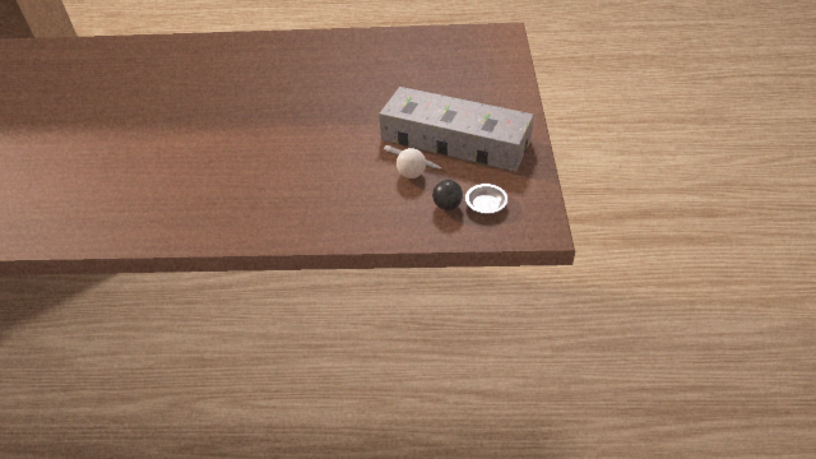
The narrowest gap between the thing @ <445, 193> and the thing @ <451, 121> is 84 millimeters.
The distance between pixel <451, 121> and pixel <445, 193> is 145 millimeters.
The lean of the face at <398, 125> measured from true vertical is 1°.
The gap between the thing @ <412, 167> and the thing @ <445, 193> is 44 millimeters.
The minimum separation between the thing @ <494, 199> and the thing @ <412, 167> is 76 millimeters.
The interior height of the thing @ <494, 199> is 10 millimeters.
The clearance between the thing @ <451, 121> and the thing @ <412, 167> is 39 millimeters.
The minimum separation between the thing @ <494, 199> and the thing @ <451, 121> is 54 millimeters.
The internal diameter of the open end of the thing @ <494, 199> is 51 millimeters.
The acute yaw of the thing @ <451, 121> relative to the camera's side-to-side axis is 23°.
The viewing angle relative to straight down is 44°.
